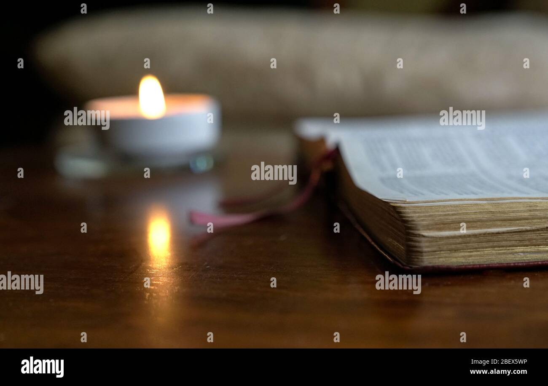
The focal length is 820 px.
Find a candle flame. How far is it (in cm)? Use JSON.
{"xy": [151, 98], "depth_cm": 37.3}
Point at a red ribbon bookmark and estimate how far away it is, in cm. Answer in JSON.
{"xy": [264, 212], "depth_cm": 29.0}
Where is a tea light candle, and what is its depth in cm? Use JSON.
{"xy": [160, 122], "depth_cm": 36.3}
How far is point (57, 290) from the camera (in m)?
0.23
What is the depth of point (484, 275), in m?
0.23
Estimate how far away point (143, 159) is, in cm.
37.5
